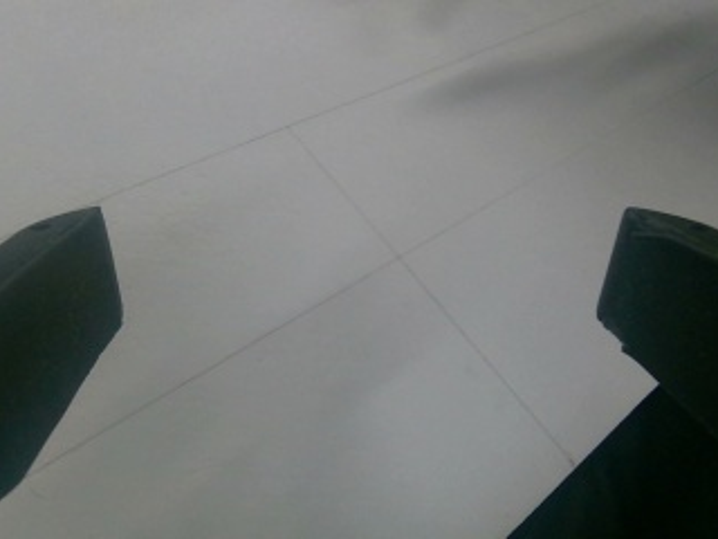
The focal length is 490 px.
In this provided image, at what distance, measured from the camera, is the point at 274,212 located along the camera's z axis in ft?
0.73

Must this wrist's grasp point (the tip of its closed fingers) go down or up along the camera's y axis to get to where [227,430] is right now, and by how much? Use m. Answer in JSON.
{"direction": "down", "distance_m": 0.062}

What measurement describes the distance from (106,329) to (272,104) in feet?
0.67

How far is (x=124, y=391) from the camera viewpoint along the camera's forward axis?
170 millimetres

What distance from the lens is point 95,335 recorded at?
78mm

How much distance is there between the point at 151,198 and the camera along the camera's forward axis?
0.699 ft

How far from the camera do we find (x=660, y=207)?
0.28 m

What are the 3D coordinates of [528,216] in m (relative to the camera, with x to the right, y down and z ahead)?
(0.085, -0.027, 0.252)

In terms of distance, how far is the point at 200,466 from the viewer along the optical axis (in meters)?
0.16

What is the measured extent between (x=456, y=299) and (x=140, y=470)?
14.2cm

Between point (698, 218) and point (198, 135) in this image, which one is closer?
point (198, 135)

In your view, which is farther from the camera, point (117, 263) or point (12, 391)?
point (117, 263)

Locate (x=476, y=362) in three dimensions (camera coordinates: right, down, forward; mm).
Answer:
(48, 39, 205)

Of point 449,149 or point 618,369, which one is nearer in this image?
point 618,369

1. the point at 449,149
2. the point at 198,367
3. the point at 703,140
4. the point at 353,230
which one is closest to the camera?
the point at 198,367

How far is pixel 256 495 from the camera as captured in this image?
0.533 feet

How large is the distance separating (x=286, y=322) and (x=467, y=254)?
0.09m

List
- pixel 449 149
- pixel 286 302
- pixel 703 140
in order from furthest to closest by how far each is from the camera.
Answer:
1. pixel 703 140
2. pixel 449 149
3. pixel 286 302

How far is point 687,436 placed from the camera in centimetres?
20.3

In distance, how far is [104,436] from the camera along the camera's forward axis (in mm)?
161

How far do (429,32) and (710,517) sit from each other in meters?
0.29

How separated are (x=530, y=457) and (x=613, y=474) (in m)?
0.03

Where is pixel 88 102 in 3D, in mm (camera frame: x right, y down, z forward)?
(-135, -84, 234)

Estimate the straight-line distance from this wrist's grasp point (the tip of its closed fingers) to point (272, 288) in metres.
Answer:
0.10

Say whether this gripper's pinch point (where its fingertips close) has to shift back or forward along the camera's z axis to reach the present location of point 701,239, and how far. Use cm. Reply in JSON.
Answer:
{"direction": "back", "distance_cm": 3.4}

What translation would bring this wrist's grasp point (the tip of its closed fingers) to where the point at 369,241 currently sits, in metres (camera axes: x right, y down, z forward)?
(0.007, -0.008, 0.117)

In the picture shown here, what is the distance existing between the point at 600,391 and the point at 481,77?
0.20 meters
